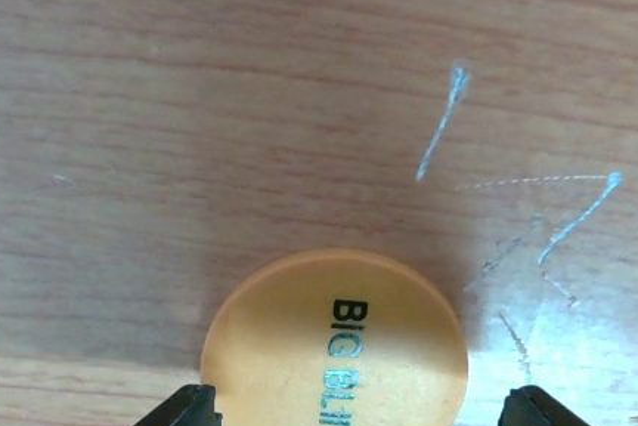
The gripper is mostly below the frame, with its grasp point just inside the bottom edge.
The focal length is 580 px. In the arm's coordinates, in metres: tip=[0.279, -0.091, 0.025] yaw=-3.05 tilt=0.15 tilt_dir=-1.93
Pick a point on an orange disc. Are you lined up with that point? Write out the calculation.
Orange disc: pixel (334, 358)
Where the gripper would land: (359, 401)
Offset right in the image ≈ -0.004 m
Offset up in the image ≈ 0.009 m
Image right, in the arm's axes = (cos(yaw), sin(yaw)) = (cos(-3.05), sin(-3.05)) = (-0.996, -0.091)
Image up, in the arm's axes = (-sin(yaw), cos(yaw)) = (0.091, -0.996)
Move = offset right × image right + offset up × image up = -0.004 × (-0.996, -0.091) + 0.009 × (0.091, -0.996) = (0.005, -0.009) m
New position = tip + move = (0.279, -0.091) + (0.005, -0.009) = (0.284, -0.100) m
Length of the move = √(0.005² + (-0.009)²) = 0.010 m
Lined up (within 0.02 m)? 0.010 < 0.02, so yes
